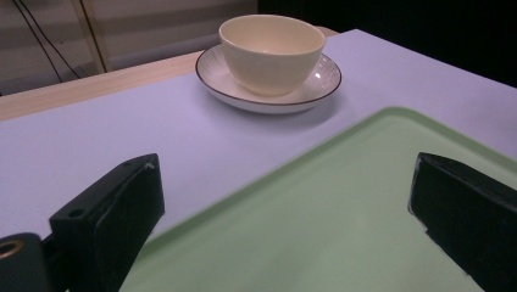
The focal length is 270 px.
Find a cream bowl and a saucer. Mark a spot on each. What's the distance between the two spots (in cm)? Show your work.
Cream bowl: at (273, 45), depth: about 36.0 cm
Saucer: at (322, 82), depth: about 34.6 cm
Difference in the image plane: about 8.3 cm
Depth difference = 36.0 - 34.6 = 1.4 cm
Distance = sqrt(difference in the image plane^2 + depth difference^2) = sqrt(8.3^2 + 1.4^2) = 8.4 cm
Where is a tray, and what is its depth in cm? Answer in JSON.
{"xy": [316, 230], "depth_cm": 19.7}
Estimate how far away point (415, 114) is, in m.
0.31
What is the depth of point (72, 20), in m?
1.17
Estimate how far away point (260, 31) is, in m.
0.35
